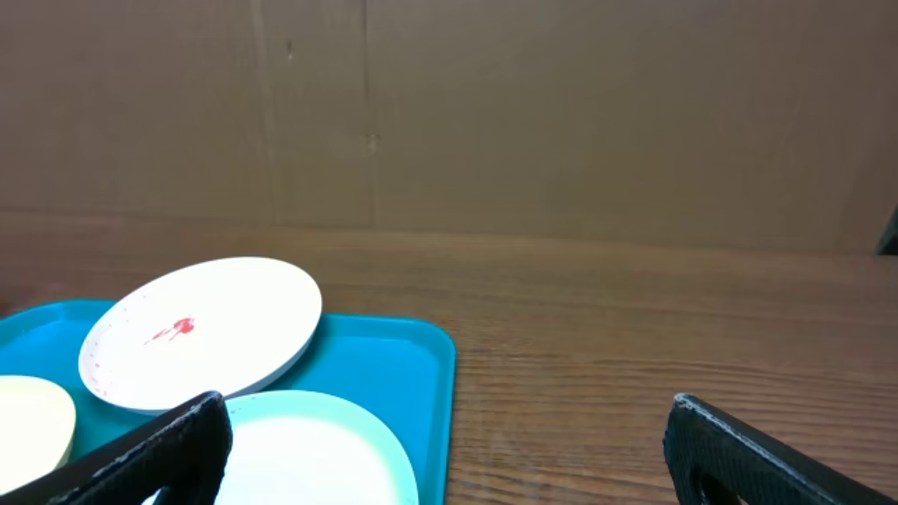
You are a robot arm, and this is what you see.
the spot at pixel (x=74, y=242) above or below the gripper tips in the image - above
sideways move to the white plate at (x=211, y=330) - left 21.1 cm
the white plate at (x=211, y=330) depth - 40.6 cm
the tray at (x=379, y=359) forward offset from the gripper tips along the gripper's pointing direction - 24.1 cm
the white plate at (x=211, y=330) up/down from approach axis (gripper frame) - down 16.2 cm
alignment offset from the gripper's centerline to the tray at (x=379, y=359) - left 5.7 cm and down 17.4 cm
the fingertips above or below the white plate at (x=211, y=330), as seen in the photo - below
